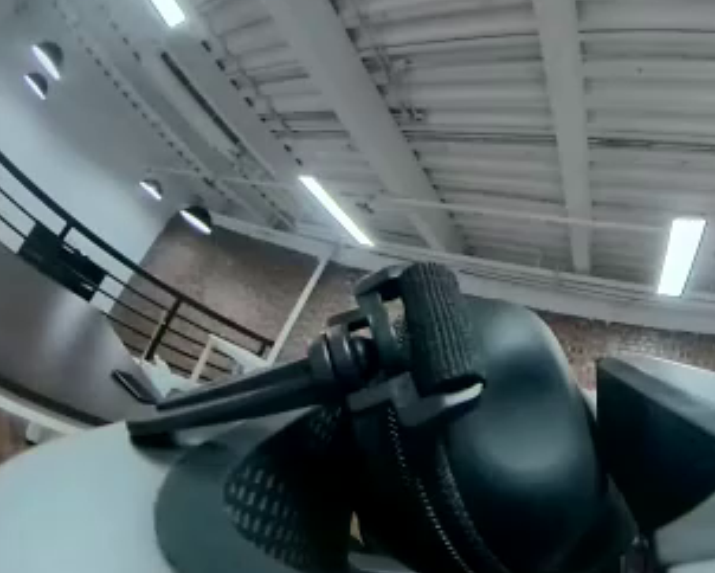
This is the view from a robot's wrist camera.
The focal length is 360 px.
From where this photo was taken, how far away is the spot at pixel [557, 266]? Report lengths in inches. Roughly 150.1 in.
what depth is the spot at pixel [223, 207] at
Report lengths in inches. Maybe 277.7 in.
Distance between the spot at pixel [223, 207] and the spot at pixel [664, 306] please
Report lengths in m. That's roughly 7.312 m.
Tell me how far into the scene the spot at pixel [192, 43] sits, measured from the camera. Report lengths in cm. Roughly 317.4 cm from the viewpoint.
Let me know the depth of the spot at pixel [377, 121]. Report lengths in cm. Close to 274.4 cm.
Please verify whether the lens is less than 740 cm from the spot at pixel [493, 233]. Yes
